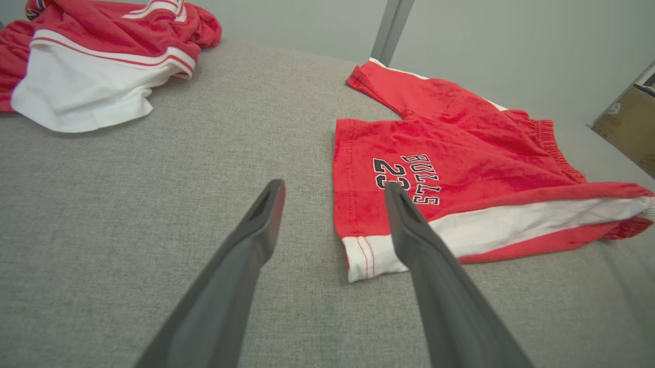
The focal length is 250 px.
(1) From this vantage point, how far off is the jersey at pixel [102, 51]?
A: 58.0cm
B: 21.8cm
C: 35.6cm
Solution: B
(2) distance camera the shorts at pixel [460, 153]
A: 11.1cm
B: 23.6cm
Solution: B
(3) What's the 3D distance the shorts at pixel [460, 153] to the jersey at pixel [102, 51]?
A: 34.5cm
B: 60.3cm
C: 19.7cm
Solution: A
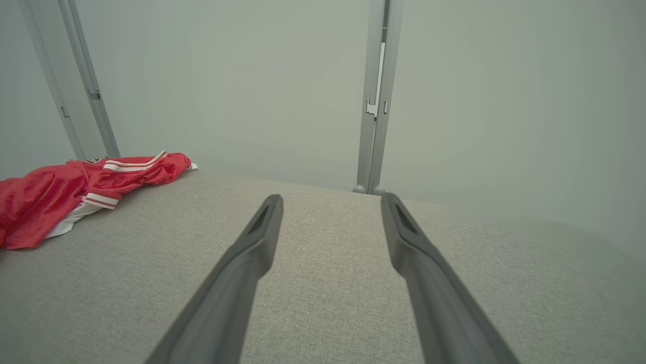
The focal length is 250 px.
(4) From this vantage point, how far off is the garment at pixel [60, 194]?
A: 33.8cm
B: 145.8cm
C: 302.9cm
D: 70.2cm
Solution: A
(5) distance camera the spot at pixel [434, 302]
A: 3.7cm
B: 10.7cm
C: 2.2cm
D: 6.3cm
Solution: D
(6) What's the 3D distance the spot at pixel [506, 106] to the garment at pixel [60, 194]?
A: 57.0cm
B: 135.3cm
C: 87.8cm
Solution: C
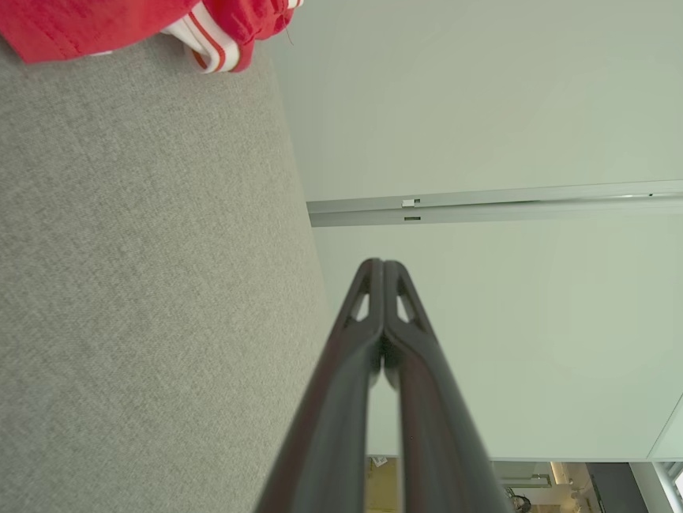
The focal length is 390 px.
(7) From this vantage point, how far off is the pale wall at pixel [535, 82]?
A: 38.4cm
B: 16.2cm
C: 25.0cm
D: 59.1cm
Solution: D
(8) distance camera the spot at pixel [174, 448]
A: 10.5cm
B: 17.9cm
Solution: B
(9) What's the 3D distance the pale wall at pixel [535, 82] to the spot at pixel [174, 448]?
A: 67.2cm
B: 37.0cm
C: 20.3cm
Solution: A
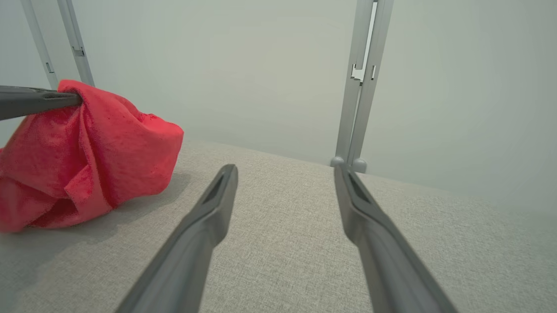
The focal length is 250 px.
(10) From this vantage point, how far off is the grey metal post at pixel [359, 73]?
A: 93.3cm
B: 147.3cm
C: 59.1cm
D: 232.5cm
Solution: C
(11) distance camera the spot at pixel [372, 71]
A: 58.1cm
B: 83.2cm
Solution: A
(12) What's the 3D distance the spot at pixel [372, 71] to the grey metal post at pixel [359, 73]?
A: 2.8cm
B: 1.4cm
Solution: A
